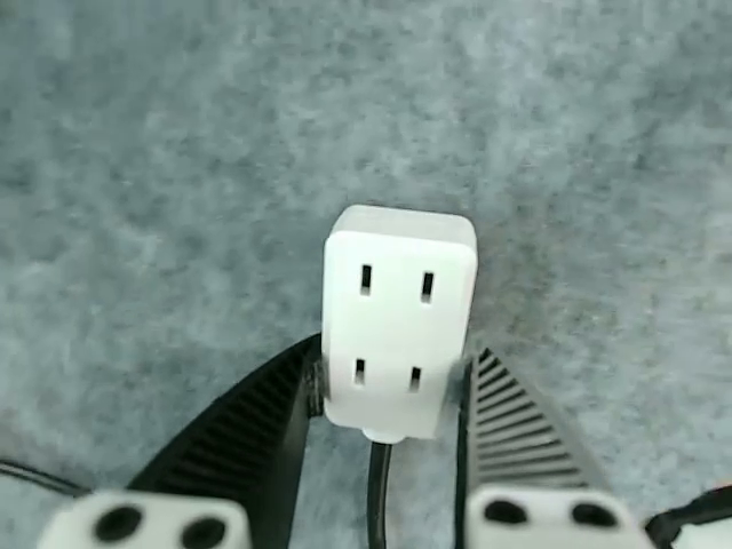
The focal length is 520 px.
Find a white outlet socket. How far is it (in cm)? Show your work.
Position in the image: (399, 297)
Edge pixels: (323, 318), (465, 333)
Span in pixels = √((465 − 323)² + (333 − 318)²) = 143 px
Real span ≈ 3.0 cm
Distance = focal length × real span ÷ span in pixels = 520 × 3.0 ÷ 143 = 10.9 cm
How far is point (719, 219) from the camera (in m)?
0.11
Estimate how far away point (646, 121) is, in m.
0.10
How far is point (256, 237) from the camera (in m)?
0.12
